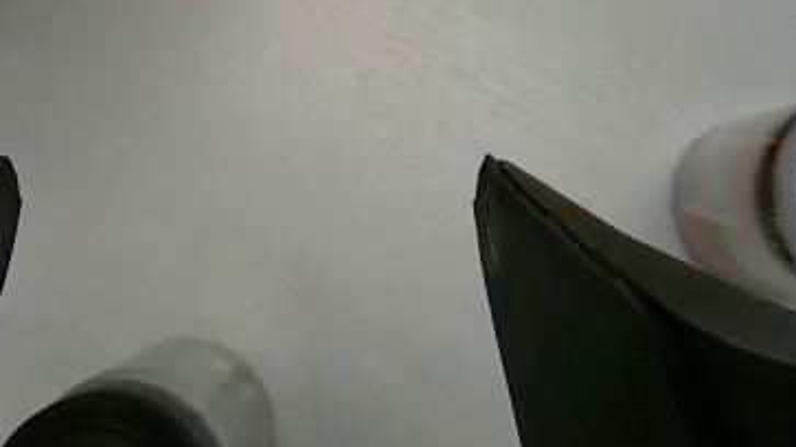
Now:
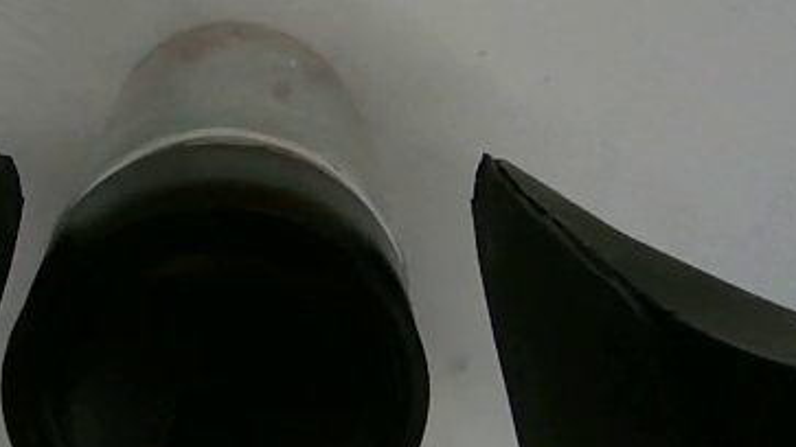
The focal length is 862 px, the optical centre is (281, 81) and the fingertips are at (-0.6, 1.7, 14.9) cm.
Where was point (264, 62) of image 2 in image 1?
[215, 366]
